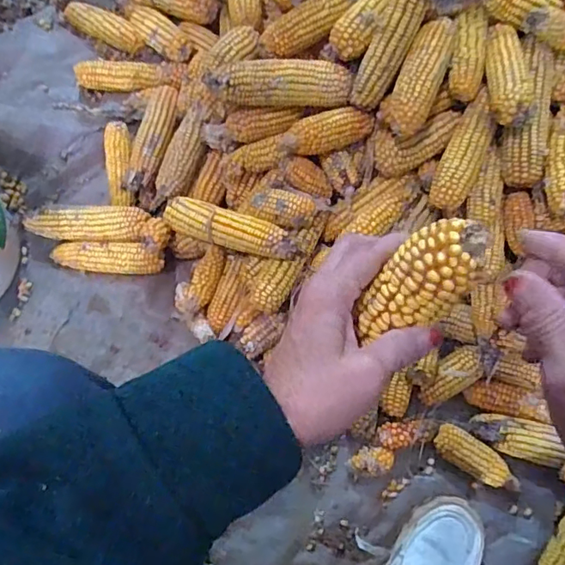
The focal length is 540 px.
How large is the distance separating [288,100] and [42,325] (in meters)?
0.443

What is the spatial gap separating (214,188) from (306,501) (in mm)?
436

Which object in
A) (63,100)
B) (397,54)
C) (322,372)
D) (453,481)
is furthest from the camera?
(63,100)

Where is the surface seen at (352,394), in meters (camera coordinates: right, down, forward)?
(0.035, 0.055, 0.264)

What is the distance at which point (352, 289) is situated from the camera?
28.2cm

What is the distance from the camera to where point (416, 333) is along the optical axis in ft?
0.955

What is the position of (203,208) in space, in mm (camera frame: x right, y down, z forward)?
(-103, -97, 701)

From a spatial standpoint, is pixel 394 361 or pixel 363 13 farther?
pixel 363 13

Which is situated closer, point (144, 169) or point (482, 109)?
point (482, 109)

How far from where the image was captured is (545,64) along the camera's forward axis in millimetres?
614

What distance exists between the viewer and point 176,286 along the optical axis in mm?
755

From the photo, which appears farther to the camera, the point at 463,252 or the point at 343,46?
the point at 343,46

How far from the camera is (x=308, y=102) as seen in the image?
26.05 inches

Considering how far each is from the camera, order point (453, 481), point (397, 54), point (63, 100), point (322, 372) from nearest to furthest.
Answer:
point (322, 372), point (397, 54), point (453, 481), point (63, 100)

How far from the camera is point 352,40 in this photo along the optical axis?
63.5 cm

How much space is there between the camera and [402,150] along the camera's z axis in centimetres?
66.0

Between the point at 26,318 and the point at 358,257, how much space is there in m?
0.595

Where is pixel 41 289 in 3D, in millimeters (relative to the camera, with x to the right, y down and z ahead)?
(-336, 10, 747)

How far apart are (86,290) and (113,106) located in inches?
11.36

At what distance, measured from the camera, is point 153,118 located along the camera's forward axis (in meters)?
0.760

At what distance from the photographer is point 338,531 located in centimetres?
68.0

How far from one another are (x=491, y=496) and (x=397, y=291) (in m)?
0.514

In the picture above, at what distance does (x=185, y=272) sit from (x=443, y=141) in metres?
0.387
